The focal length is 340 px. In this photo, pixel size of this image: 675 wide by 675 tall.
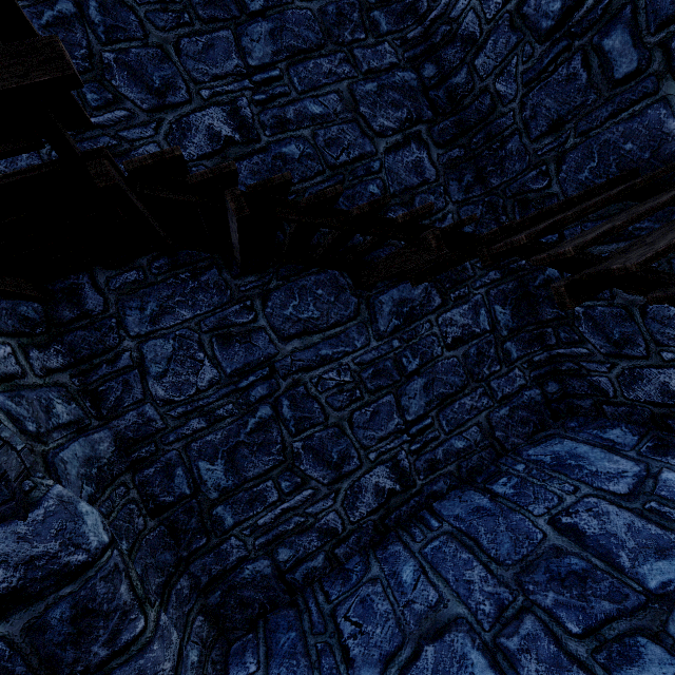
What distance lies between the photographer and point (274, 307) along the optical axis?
4316 mm

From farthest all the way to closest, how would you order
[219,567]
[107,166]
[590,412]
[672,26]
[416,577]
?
[590,412]
[219,567]
[416,577]
[672,26]
[107,166]

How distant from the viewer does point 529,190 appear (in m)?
4.51

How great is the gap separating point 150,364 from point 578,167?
5441 millimetres

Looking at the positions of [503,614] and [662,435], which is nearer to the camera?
[503,614]

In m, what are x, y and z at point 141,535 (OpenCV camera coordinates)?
(-2.07, 2.09, 3.56)

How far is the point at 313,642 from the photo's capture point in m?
3.66

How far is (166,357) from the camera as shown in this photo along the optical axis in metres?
3.99

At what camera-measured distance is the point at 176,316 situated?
13.2 ft

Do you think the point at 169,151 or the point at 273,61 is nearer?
the point at 169,151

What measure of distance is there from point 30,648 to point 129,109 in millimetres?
5025

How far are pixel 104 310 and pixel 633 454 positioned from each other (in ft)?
21.5

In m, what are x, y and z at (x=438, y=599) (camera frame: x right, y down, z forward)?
(1.05, 2.73, 3.51)

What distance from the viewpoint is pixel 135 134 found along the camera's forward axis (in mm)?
3916

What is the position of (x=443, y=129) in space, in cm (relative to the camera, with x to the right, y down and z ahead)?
(155, -304, 493)

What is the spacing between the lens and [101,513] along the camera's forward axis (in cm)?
312

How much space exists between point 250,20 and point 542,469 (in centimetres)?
699

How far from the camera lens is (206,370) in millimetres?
4105

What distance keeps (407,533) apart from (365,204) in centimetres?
424

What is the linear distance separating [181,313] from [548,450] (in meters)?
5.36

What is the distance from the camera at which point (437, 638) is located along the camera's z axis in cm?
316

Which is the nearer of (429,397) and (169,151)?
(169,151)

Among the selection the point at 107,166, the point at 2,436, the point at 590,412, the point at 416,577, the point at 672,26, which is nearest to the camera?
the point at 107,166
